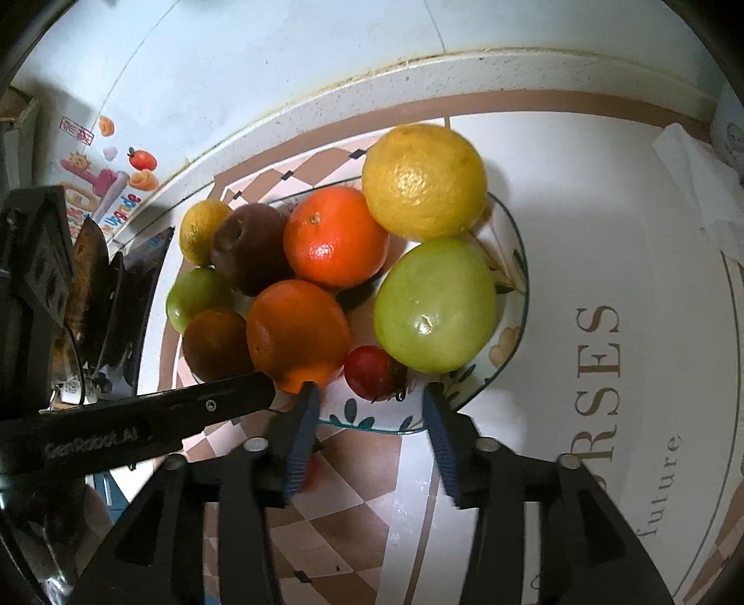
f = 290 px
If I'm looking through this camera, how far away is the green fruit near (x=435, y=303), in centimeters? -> 10.7 cm.
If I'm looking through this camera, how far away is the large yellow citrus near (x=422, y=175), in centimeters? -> 10.5 cm.
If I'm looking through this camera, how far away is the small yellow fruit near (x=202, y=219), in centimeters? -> 18.6 cm.
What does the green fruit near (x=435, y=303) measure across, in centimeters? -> 5.5 cm.
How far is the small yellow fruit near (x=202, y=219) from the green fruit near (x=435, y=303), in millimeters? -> 186 mm.
